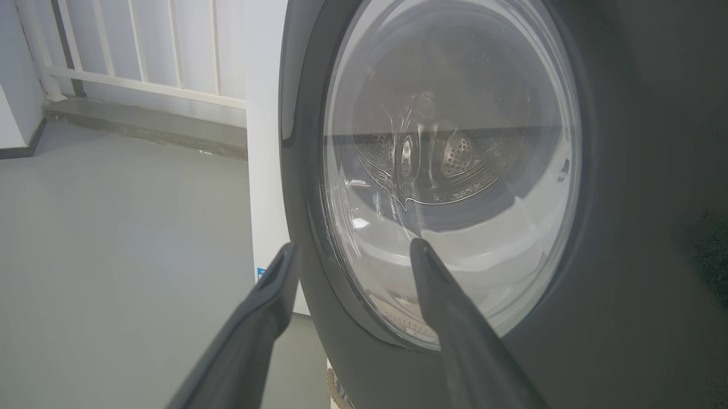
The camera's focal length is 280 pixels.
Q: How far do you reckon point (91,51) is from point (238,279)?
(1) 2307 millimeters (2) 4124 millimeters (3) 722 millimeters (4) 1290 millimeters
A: (4)
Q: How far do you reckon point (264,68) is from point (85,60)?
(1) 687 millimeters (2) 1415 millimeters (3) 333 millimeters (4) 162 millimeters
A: (2)
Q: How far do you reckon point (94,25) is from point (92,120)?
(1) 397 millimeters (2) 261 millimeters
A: (1)
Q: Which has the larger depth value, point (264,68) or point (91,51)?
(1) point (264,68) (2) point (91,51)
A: (2)
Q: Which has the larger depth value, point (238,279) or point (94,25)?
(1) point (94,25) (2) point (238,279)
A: (1)
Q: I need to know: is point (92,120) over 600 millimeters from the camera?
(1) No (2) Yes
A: (2)
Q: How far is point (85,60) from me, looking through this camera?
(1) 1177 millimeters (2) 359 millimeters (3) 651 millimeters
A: (1)
